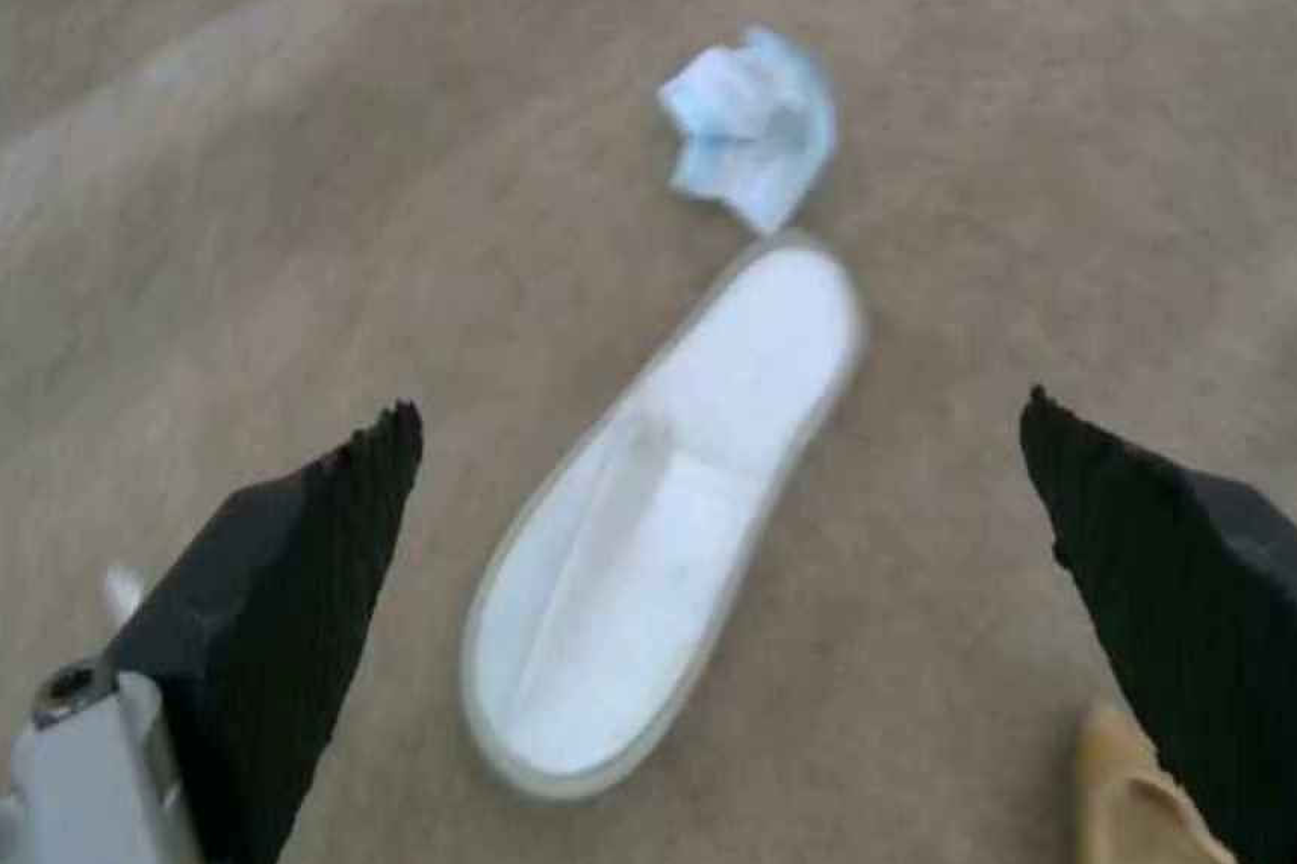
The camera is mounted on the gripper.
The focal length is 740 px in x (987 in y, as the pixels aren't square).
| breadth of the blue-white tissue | 114 mm. |
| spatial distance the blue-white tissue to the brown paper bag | 373 mm. |
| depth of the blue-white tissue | 503 mm. |
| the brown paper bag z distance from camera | 315 mm. |
